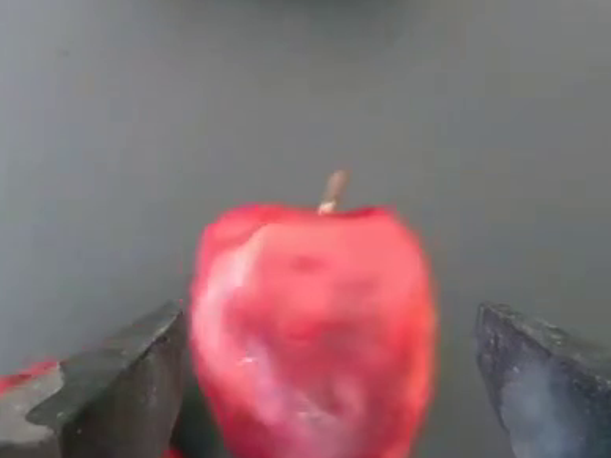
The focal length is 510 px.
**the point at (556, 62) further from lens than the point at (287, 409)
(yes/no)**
Yes

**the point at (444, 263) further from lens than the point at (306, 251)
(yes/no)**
Yes

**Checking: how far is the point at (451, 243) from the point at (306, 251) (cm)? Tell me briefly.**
Roughly 9.7 cm.

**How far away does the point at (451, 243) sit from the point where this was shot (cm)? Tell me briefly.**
Looks like 19.5 cm.

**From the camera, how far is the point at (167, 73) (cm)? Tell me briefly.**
Roughly 19.1 cm.

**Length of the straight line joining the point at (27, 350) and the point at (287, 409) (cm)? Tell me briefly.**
roughly 11.5 cm

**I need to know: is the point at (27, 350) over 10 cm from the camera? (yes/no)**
Yes

